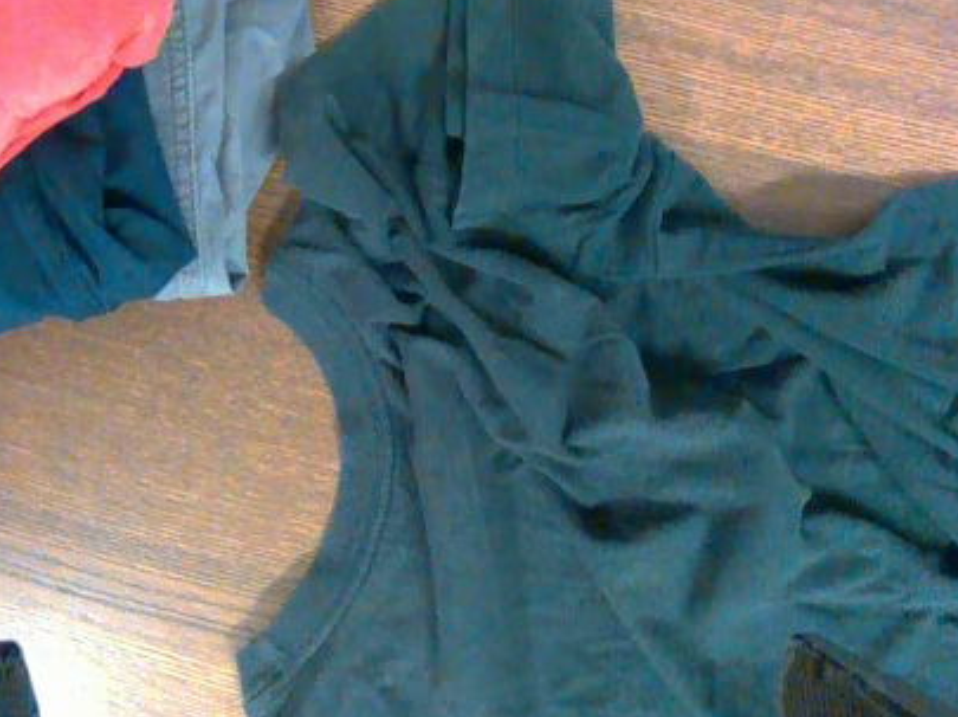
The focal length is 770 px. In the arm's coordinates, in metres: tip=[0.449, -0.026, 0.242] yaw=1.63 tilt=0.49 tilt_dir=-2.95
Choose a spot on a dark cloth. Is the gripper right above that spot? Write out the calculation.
Dark cloth: pixel (722, 438)
Going straight down, the gripper lands at: (449, 499)
Error right in the image: about 0.114 m
Error up in the image: about 0.028 m
Image right, in the arm's axes = (cos(yaw), sin(yaw)) = (cos(1.63), sin(1.63)) = (-0.059, 0.998)
Image up, in the arm's axes = (-sin(yaw), cos(yaw)) = (-0.998, -0.059)
Move = error right * image right + error up * image up = 0.114 * (-0.059, 0.998) + 0.028 * (-0.998, -0.059) = (-0.035, 0.112) m
Goal = tip + move = (0.449, -0.026) + (-0.035, 0.112) = (0.414, 0.086) m
Length of the move = sqrt((-0.035)^2 + 0.112^2) = 0.117 m
Lined up (within 0.02 m)? 0.117 >= 0.02, so no
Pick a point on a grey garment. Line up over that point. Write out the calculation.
Grey garment: pixel (237, 39)
Going straight down, the gripper lands at: (449, 499)
Error right in the image: about -0.090 m
Error up in the image: about 0.198 m
Image right, in the arm's axes = (cos(yaw), sin(yaw)) = (cos(1.63), sin(1.63)) = (-0.059, 0.998)
Image up, in the arm's axes = (-sin(yaw), cos(yaw)) = (-0.998, -0.059)
Move = error right * image right + error up * image up = -0.090 * (-0.059, 0.998) + 0.198 * (-0.998, -0.059) = (-0.192, -0.102) m
Goal = tip + move = (0.449, -0.026) + (-0.192, -0.102) = (0.257, -0.128) m
Length of the move = sqrt((-0.192)^2 + (-0.102)^2) = 0.217 m
Lined up before moving (within 0.02 m)? 0.217 >= 0.02, so no
